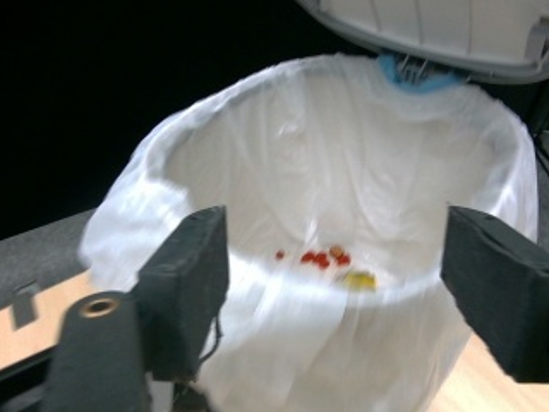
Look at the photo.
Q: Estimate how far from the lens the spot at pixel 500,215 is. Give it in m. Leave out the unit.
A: 0.178
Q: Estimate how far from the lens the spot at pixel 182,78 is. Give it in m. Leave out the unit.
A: 1.168
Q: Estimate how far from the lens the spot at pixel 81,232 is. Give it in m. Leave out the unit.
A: 1.387
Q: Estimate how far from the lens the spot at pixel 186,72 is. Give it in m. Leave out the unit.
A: 1.163
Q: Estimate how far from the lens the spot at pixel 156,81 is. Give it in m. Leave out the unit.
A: 1.142
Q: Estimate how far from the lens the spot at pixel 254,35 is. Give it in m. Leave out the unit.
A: 1.168
